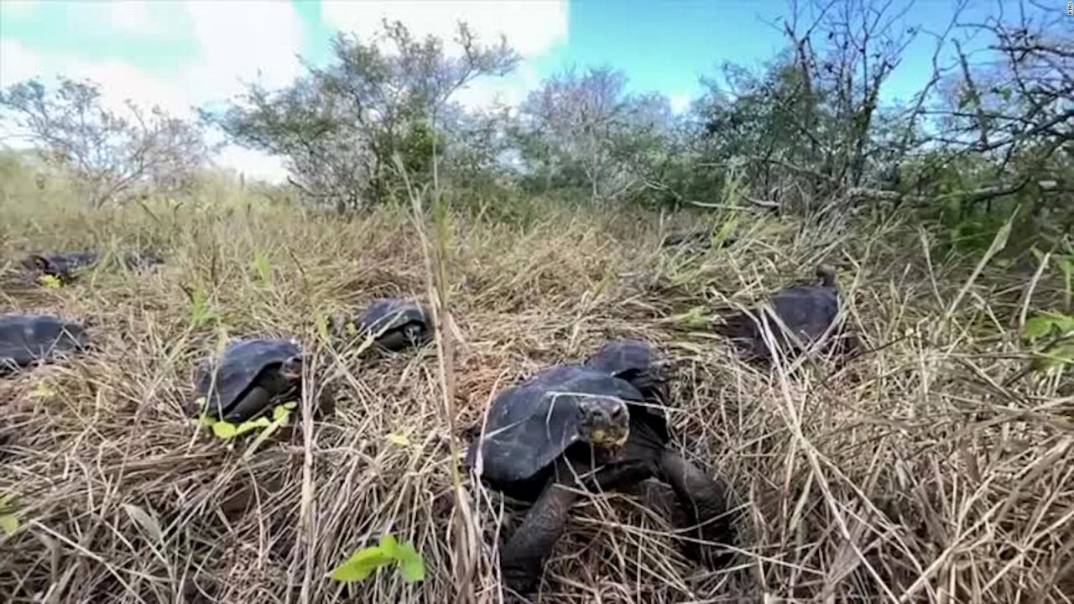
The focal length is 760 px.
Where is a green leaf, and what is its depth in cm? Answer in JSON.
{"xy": [361, 564], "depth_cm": 74.8}
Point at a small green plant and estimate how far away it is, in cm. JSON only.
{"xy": [249, 424], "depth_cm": 107.8}
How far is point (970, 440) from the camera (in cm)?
85.5
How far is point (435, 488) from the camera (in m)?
1.009
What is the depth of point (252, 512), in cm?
103.7
